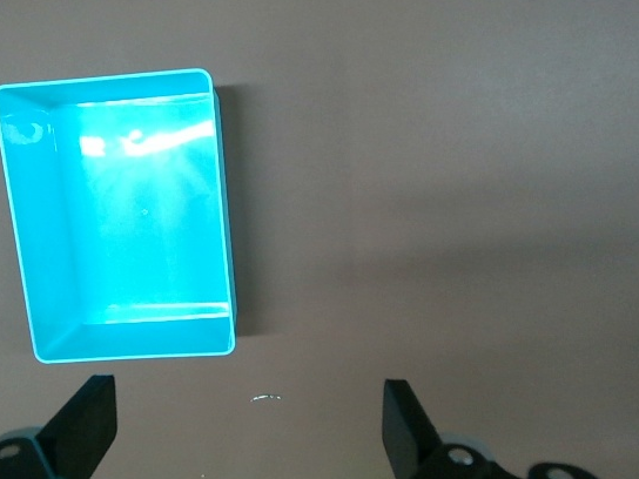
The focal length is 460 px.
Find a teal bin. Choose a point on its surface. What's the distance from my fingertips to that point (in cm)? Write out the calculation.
Where the fingertips would meet: at (249, 404), depth ≈ 16.4 cm
Teal bin: at (114, 169), depth ≈ 59.5 cm
Forward = object depth - fingertip depth = 59.5 - 16.4 = 43.1 cm
Right of the fingertips ≈ -20.4 cm
Down from the fingertips ≈ -14.5 cm
Distance = √(forward² + right² + down²) = √(43.1² + (-20.4)² + (-14.5)²) = 49.8 cm
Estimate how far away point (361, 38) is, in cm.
55.6
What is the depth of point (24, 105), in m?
0.536
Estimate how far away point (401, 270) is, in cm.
61.1
